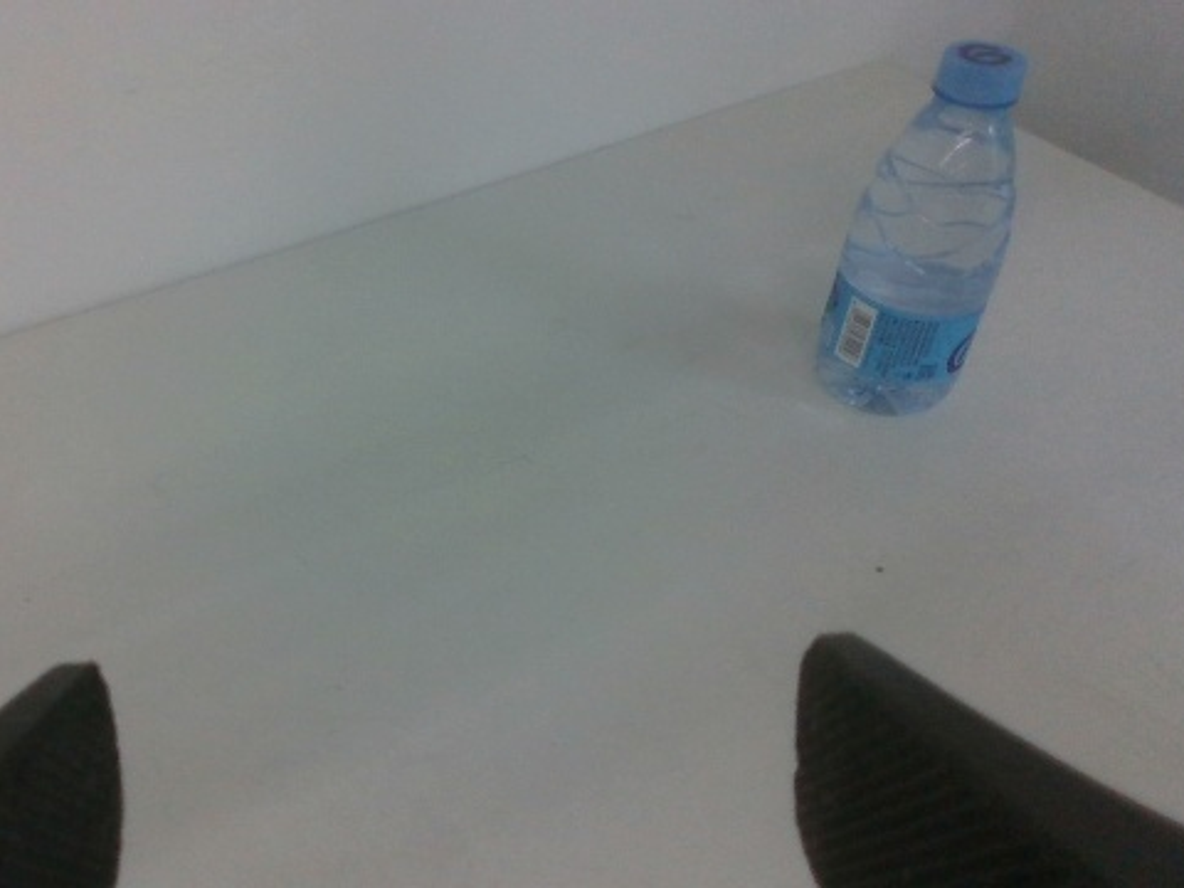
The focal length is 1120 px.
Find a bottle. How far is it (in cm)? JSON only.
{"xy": [921, 235], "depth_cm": 46.5}
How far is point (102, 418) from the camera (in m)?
0.538
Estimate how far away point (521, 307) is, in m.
0.598
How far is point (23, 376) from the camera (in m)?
0.562
